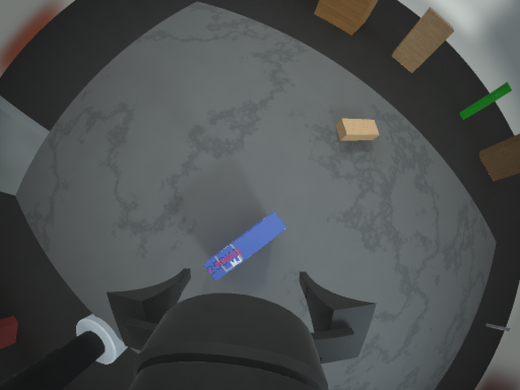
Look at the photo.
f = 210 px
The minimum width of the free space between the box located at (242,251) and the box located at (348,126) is 18.6 centimetres.
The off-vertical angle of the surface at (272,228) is 90 deg.
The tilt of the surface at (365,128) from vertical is 89 deg.
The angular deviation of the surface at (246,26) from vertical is 90 deg.
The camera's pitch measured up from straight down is 12 deg.
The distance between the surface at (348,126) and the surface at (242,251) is 26.3 centimetres.
